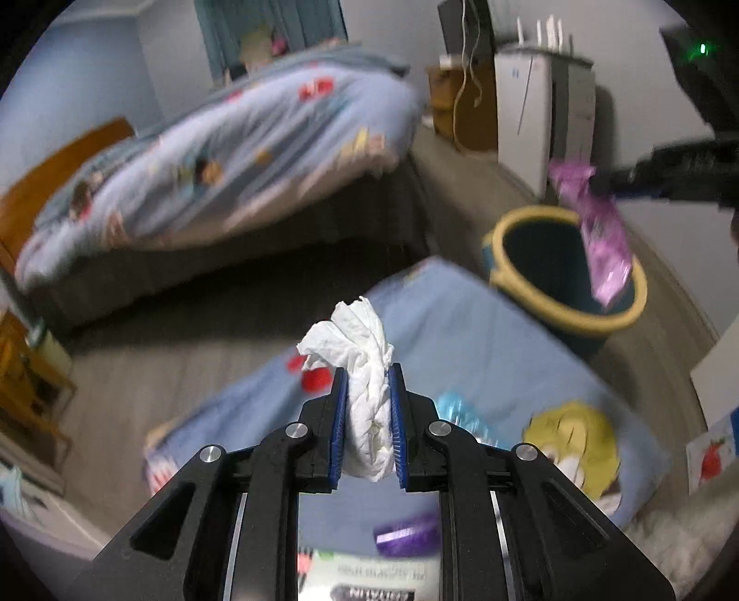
Any purple wrapper in view? Write 1 for yes and 0 for no. -> 1
At which pixel can you see the crumpled white tissue, and how far away, in cm? If something is missing from the image, reply 'skip'. -> (360, 364), 12 cm
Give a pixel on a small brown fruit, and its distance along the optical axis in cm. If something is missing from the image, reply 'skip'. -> skip
Where in the image can you see the bin? If something is missing from the image, reply 'skip'. -> (563, 318)
Are the camera and the point at (495, 349) separated by more than 54 cm? Write 1 for yes and 0 for no. -> 0
